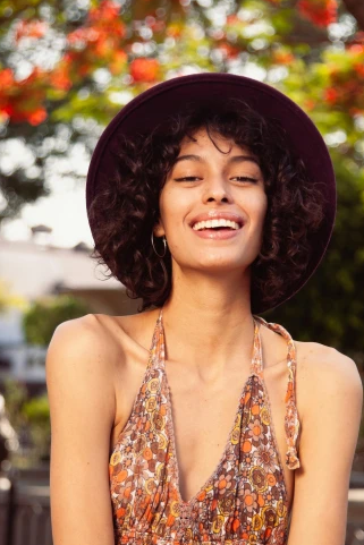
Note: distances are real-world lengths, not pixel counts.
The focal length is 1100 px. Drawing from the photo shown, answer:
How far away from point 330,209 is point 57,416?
725 mm

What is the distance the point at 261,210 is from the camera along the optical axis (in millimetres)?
2140

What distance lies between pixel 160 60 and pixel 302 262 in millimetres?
7644

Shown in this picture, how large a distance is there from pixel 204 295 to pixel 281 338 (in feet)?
0.67

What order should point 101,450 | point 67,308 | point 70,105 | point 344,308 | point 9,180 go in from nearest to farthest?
point 101,450, point 70,105, point 344,308, point 9,180, point 67,308

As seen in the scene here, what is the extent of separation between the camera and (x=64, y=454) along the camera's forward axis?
196 cm

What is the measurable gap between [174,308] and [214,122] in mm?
378

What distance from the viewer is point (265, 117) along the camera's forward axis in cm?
221

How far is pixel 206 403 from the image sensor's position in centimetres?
211

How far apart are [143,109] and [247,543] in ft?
2.84

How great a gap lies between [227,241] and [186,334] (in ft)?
0.70

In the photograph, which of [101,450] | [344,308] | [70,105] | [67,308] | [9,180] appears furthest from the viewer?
[67,308]

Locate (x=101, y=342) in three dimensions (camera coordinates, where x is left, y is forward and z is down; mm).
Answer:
(149, 2042, 130)

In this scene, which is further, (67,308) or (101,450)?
(67,308)

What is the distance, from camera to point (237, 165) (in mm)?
2137

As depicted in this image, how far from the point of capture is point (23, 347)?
153 ft

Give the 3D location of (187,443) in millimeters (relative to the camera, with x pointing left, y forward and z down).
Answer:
(-11, 2062, 322)

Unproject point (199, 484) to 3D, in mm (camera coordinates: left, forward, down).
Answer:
(-32, 2029, 392)

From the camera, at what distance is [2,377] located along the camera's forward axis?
4748 centimetres

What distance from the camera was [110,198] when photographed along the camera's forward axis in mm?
2221

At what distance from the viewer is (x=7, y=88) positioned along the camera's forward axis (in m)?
8.96

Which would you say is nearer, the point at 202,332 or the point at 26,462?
the point at 202,332
